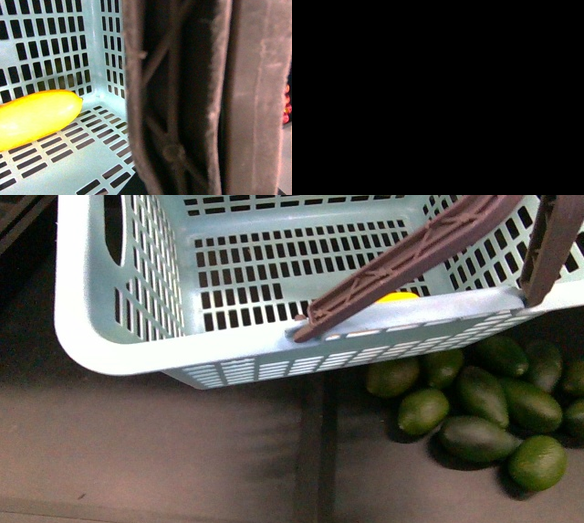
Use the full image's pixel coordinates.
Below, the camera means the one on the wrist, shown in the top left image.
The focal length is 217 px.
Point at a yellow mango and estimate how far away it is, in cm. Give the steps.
Pixel: (38, 117)
Edges: (30, 95), (45, 136)
Span in pixels = sqrt((45 - 30)^2 + (136 - 95)^2) = 44 px
True span: about 5.2 cm
Distance = focal length * true span / span in pixels = 217 * 5.2 / 44 = 25.6 cm
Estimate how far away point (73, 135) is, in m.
0.283
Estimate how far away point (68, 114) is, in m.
0.264
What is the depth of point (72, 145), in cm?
26.9
